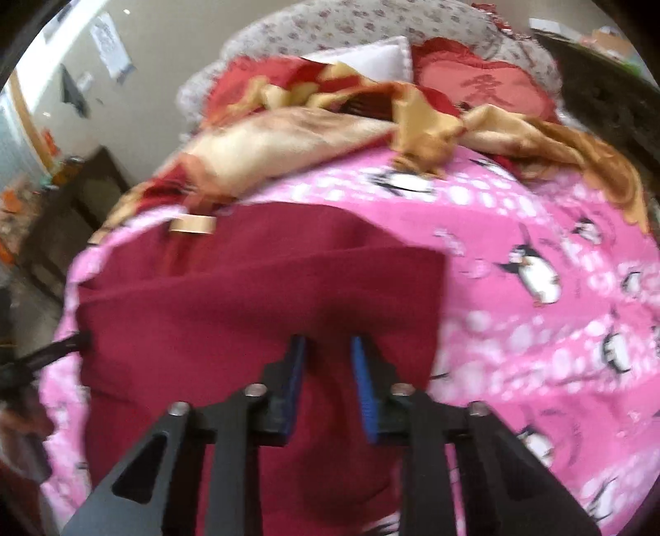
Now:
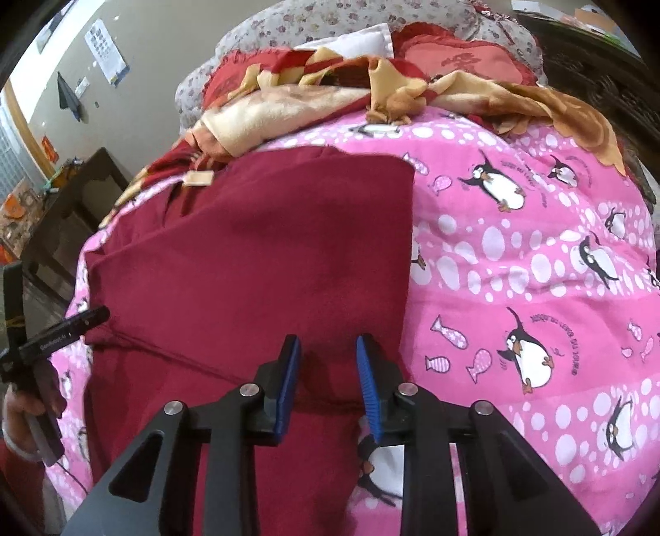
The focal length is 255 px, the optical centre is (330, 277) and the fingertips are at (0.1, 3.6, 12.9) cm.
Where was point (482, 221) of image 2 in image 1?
[516, 318]
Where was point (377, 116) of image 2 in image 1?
[404, 163]
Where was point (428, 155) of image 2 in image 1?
[466, 230]
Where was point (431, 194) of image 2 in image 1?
[466, 284]
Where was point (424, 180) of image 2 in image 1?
[461, 264]
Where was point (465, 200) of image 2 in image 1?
[501, 292]
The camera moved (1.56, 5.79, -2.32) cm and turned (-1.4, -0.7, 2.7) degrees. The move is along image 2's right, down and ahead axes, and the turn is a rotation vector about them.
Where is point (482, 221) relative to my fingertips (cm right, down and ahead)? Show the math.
Match in image 1: (516, 318)
Lens distortion: too large to triangulate
Estimated depth ≈ 15.6 cm
Right of the camera ≈ 10.9 cm
Down from the camera ≈ -4.0 cm
From the fingertips = (right, down, depth) - fingertips = (10.9, -4.0, 15.6) - (0.1, 3.6, 12.9) = (10.8, -7.6, 2.7) cm
Is that point where the fingertips would close? no
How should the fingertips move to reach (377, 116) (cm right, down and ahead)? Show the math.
Match in image 1: (404, 163)
Lens distortion: too large to triangulate
Estimated depth ≈ 22.2 cm
Right of the camera ≈ 4.8 cm
Down from the camera ≈ -16.6 cm
From the fingertips = (right, down, depth) - fingertips = (4.8, -16.6, 22.2) - (0.1, 3.6, 12.9) = (4.7, -20.2, 9.3) cm
Is that point where the fingertips would close? no
